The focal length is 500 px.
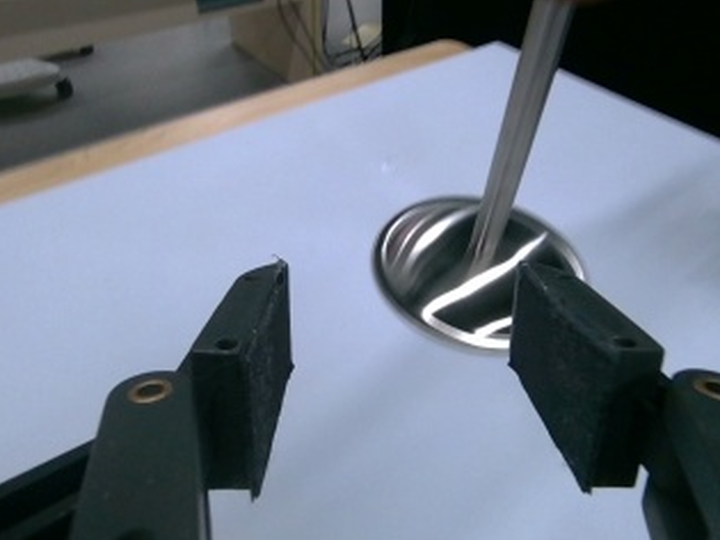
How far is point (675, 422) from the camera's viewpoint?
0.064m

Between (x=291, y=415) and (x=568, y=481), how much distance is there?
0.470 feet

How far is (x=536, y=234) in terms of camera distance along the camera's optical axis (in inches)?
14.44

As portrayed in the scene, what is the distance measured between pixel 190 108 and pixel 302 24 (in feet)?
1.511

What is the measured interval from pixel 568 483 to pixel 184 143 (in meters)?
0.412

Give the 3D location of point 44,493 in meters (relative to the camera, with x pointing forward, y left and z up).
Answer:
(0.062, 0.040, -0.028)

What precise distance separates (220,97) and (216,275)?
5.131ft

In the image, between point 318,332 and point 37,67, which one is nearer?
point 318,332

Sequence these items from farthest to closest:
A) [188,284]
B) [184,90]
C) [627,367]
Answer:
1. [184,90]
2. [188,284]
3. [627,367]

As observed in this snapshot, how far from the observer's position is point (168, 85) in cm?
174.6

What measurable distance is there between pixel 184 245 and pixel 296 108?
0.209m

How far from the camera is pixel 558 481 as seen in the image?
0.245 metres

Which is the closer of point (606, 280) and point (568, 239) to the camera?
point (606, 280)

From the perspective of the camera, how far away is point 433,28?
4.081 feet

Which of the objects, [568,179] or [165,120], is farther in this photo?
[165,120]

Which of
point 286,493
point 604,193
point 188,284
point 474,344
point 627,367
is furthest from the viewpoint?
point 604,193

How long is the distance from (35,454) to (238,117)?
1.182 feet

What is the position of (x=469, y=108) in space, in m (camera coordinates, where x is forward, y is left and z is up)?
(0.501, -0.110, 0.162)

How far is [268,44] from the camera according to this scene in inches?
71.25

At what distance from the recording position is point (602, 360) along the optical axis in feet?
0.236

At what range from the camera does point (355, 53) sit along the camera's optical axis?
1.932m

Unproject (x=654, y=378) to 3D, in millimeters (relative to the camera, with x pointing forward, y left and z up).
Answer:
(70, -42, -15)

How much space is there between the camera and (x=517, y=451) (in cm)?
25.5
